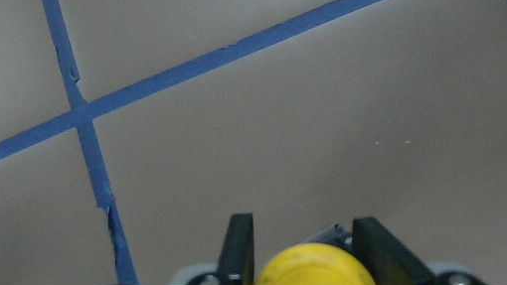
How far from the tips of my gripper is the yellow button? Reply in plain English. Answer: 0.033 metres from the fingertips.
